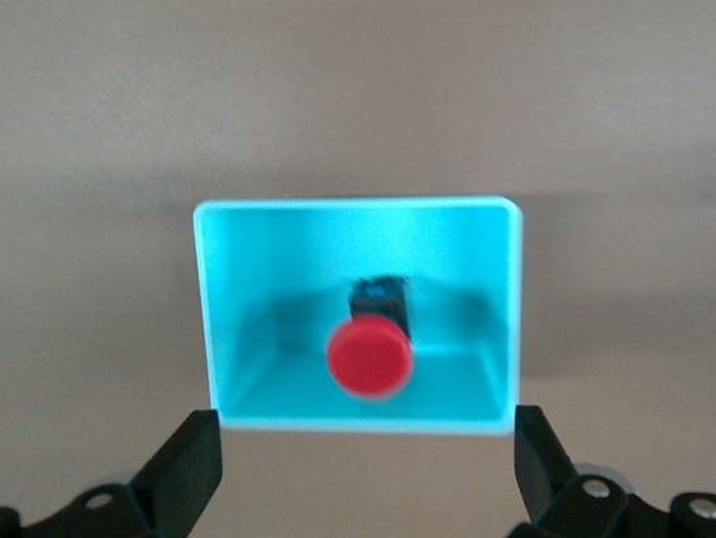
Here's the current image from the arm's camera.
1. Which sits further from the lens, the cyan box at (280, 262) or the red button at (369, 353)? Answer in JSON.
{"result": "cyan box"}
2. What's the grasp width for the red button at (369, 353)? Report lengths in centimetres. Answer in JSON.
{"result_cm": 3.8}
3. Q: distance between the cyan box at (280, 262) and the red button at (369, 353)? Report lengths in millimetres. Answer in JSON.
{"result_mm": 103}
